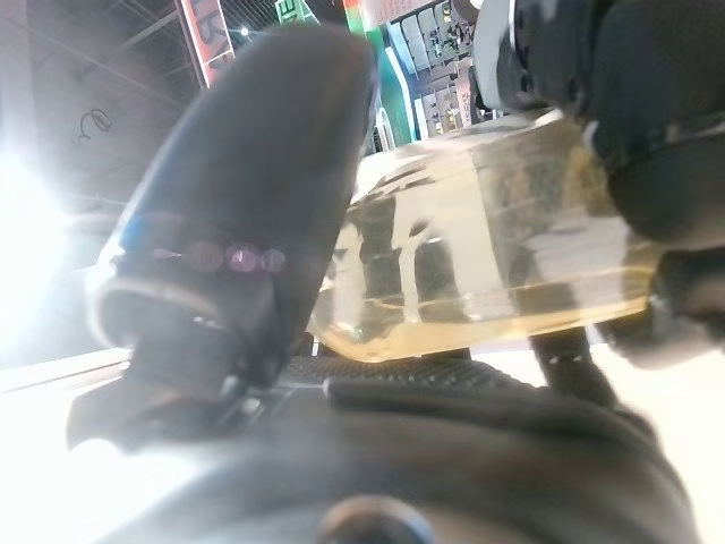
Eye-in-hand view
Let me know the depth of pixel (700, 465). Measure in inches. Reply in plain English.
The camera is 7.4 inches from pixel (700, 465).
